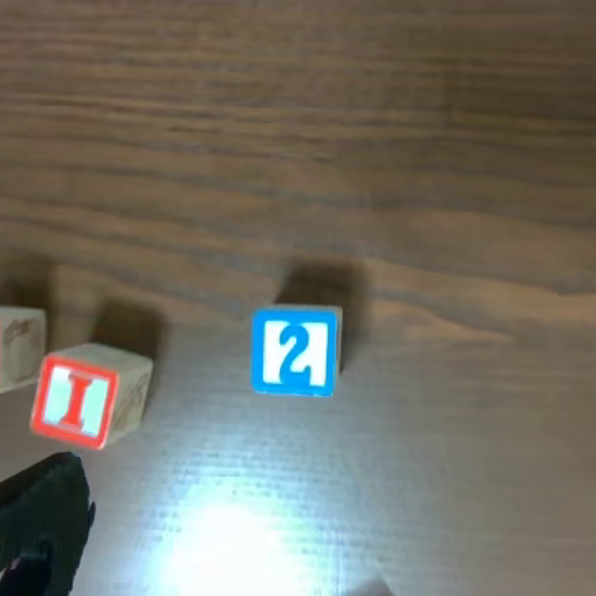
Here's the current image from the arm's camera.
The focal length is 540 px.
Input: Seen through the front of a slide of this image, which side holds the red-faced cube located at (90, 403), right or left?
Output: Left
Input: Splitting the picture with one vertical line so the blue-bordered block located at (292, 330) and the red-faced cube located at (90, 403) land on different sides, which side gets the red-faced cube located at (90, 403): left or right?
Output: Left
